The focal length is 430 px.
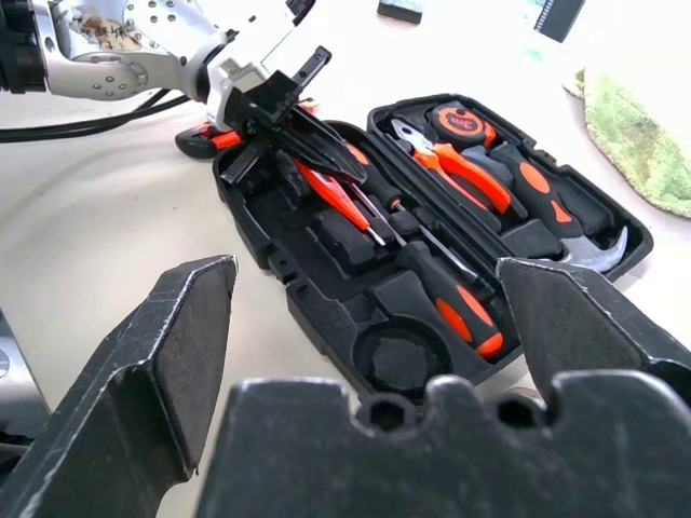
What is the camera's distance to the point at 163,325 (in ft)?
0.212

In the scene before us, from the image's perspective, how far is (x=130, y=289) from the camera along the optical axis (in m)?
0.255

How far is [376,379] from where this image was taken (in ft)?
0.706

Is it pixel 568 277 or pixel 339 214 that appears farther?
pixel 339 214

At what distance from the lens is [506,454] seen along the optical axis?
0.045 metres

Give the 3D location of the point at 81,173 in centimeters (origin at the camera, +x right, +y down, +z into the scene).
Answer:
(-19.2, -6.4, 31.3)

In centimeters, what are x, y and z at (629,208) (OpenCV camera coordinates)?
(24.4, -4.2, 35.5)

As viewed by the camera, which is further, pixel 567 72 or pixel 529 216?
pixel 567 72

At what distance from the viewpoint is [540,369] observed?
0.083 metres

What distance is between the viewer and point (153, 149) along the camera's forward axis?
343 millimetres

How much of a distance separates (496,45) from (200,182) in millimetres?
450

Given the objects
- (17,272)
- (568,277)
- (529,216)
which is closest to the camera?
(568,277)

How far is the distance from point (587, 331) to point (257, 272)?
231 mm

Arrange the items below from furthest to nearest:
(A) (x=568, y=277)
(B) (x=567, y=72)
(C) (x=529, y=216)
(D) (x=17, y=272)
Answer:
(B) (x=567, y=72), (C) (x=529, y=216), (D) (x=17, y=272), (A) (x=568, y=277)

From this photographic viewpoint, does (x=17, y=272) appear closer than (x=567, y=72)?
Yes

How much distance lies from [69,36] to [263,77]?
0.117 meters

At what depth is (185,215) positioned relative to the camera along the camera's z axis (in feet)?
0.989

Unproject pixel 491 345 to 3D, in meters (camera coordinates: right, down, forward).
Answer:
(0.083, 0.047, 0.231)

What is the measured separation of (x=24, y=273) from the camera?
251mm

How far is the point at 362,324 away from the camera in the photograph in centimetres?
23.2

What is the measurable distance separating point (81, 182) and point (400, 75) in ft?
1.085

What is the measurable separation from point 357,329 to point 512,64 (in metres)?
0.457

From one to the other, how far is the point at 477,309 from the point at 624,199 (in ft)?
0.732
